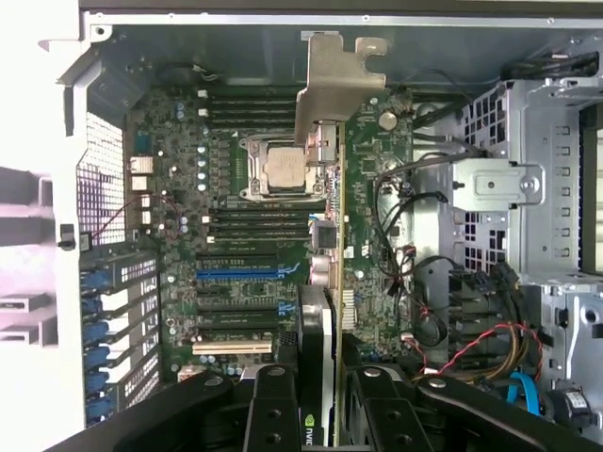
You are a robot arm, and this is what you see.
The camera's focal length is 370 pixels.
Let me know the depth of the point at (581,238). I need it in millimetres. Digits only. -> 344
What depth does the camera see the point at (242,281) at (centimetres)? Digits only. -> 41.2
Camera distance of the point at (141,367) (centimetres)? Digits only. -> 35.8
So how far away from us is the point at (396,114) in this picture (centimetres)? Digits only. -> 41.3
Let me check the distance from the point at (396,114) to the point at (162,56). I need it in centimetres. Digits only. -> 24.6
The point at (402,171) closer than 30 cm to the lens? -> no
